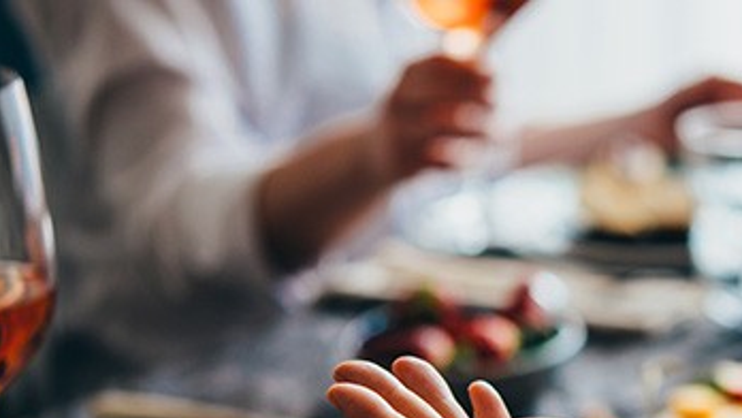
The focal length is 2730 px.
### What distance separates the bowl seen at 504,374 from the camera?
(a) 1.3 m
(b) 12.2 m
(c) 2.8 m
(d) 5.8 m
a

### From end to end, how long is the bowl seen at 504,374?
0.1 m.

